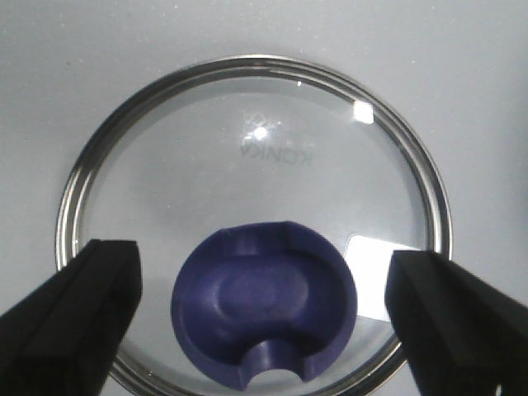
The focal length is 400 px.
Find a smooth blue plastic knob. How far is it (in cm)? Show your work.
Location: (264, 310)
Edge pixels: (171, 318), (356, 292)
Span in pixels = √((356 − 171)² + (318 − 292)²) = 187 px
True span ≈ 6.0 cm
Depth = focal length × true span ÷ span in pixels = 400 × 6.0 ÷ 187 = 12.8 cm
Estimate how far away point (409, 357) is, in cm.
9.0
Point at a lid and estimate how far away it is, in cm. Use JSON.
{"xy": [252, 165], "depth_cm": 18.3}
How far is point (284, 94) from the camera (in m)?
0.179
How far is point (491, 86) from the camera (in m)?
0.183
